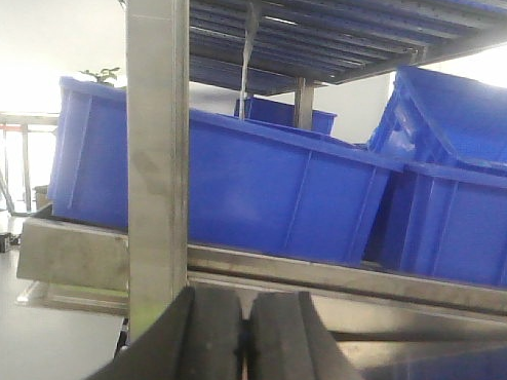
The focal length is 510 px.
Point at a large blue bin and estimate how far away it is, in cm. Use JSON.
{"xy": [461, 225], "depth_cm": 67.3}
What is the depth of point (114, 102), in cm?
60.3
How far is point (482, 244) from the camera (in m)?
0.681
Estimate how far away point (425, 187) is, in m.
0.671
